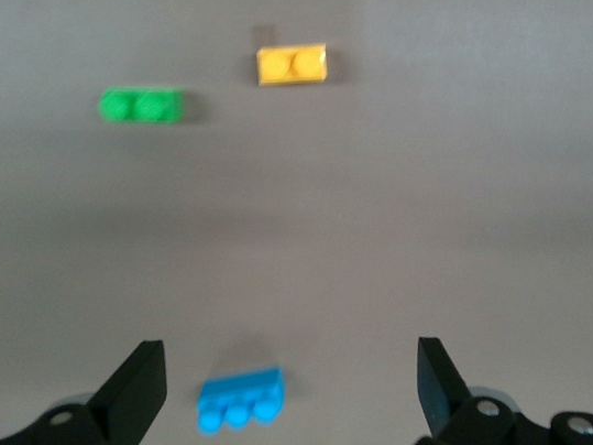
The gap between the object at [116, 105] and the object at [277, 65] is 8.2cm.
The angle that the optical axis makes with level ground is 72°.
